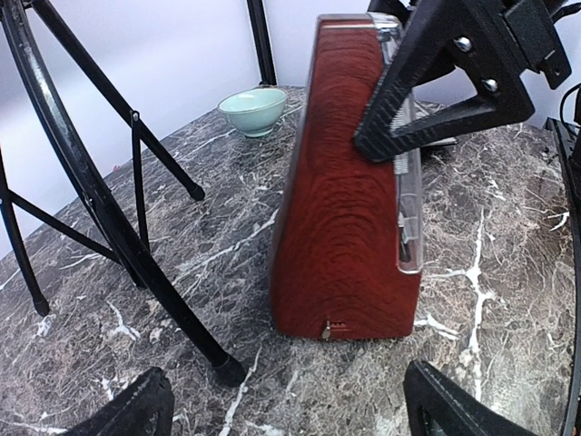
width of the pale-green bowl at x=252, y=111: 9.2 centimeters
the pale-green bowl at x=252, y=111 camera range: 45.7 centimeters
